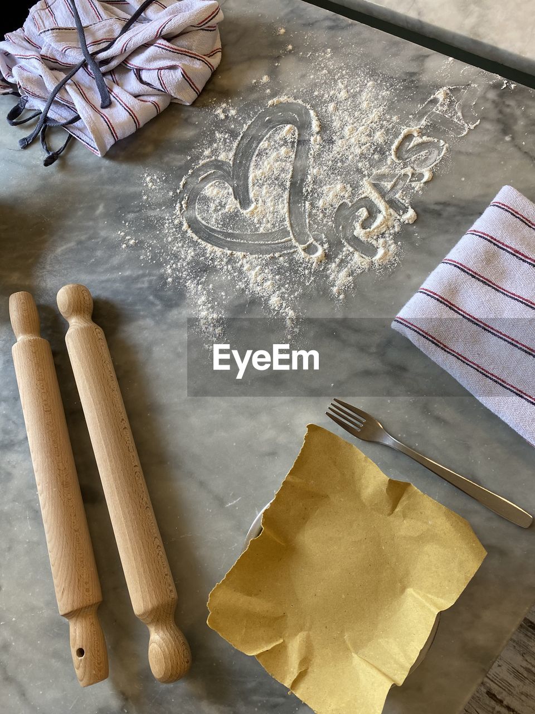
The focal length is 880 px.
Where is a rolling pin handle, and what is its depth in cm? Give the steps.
Position in the image: (88, 645)
Edges: (83, 607), (93, 683)
Size in pixels = √((93 − 83)² + (683 − 607)²) = 77 px
True size ≈ 6.7 cm
Distance = focal length × true size ÷ size in pixels = 880 × 6.7 ÷ 77 = 76.6 cm
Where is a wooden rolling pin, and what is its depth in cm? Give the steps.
Position in the image: (122, 487)
Edges: (71, 285), (174, 679)
Size in pixels = √((174 − 71)² + (679 − 285)²) = 407 px
True size ≈ 36.8 cm
Distance = focal length × true size ÷ size in pixels = 880 × 36.8 ÷ 407 = 79.6 cm
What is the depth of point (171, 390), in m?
0.855
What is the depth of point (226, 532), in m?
0.804
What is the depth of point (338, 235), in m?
0.862
